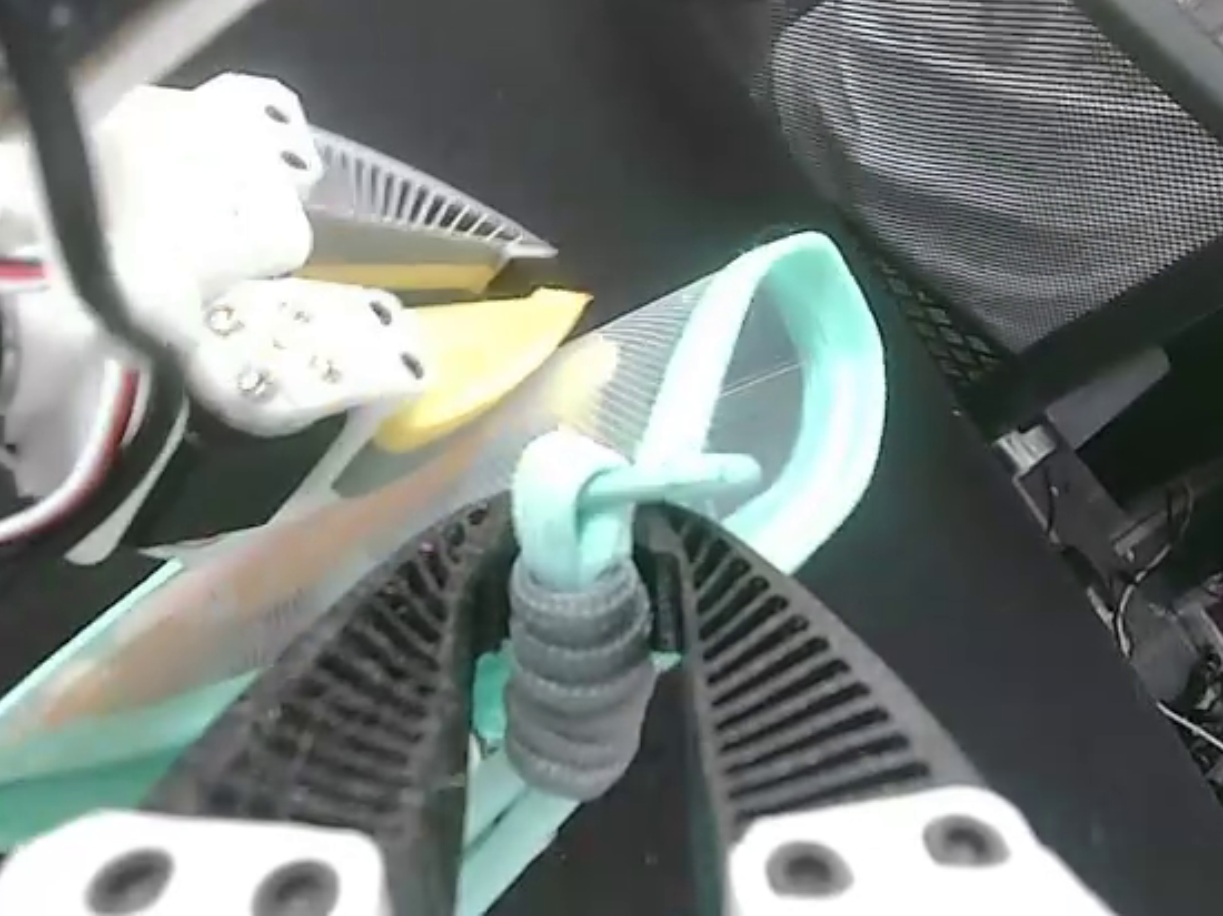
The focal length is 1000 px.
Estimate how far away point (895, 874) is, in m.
0.07
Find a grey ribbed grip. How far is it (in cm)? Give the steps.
Location: (583, 672)
Edge pixels: (510, 681), (652, 681)
Size in pixels = 652 − 510 = 142 px
Physical size ≈ 1.7 cm
Depth = focal length × physical size ÷ size in pixels = 1000 × 1.7 ÷ 142 = 12.0 cm
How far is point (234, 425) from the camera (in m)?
0.15
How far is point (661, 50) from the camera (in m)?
0.53
